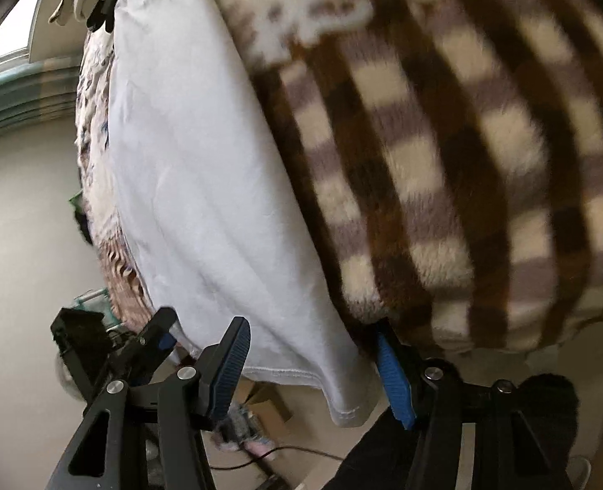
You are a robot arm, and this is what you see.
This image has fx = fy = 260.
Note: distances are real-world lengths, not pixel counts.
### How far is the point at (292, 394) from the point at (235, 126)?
52.3 in

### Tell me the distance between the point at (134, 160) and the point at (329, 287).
6.8 in

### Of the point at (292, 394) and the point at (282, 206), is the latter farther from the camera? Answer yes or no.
no

